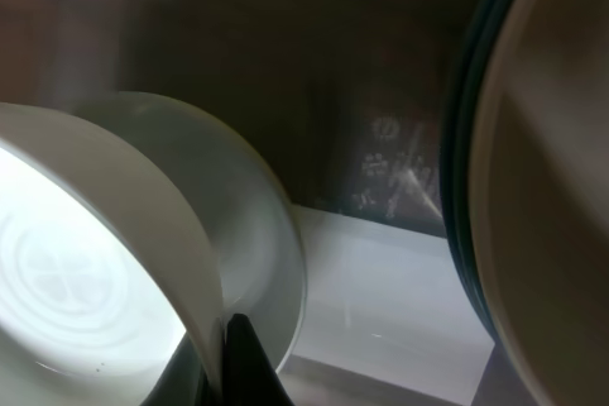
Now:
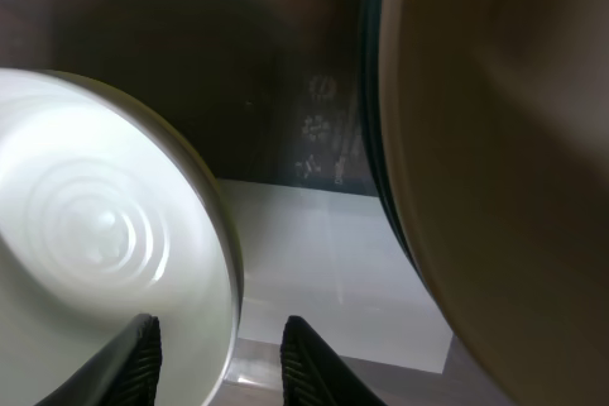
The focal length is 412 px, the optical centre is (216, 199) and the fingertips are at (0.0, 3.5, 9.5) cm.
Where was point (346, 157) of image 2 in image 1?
[400, 194]
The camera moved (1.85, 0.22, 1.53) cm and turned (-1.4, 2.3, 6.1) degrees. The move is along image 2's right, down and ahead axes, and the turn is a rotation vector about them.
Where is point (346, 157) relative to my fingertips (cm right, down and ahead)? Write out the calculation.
Same point in image 1: (400, 194)
Lens distortion: small
With the camera's turn undone = (400, 194) rotated by (1.4, -2.3, -6.1) degrees = (379, 166)
Parallax in x = 379 − 346 = 33 px
Pixels from centre = 379 − 216 = 163 px
Depth = (focal length × move right − pixels from centre × move ahead) / parallax = (412 × 1.85 − 163 × 1.53) / 33 = (762.2 − 249.39) / 33 = 512.81 / 33 = 15.5 cm
Right of the camera = (x − centre x) × depth / focal length = (346 − 216) × 15.5 / 412 = 4.9 cm
Down from the camera = (y − centre y) × depth / focal length = (157 − 199) × 15.5 / 412 = -1.6 cm
From the fingertips = (right, down, depth) − fingertips = (4.9, -1.6, 15.5) − (0.0, 3.5, 9.5) = (4.9, -5.1, 6.0) cm
Is that point where the fingertips would close? no
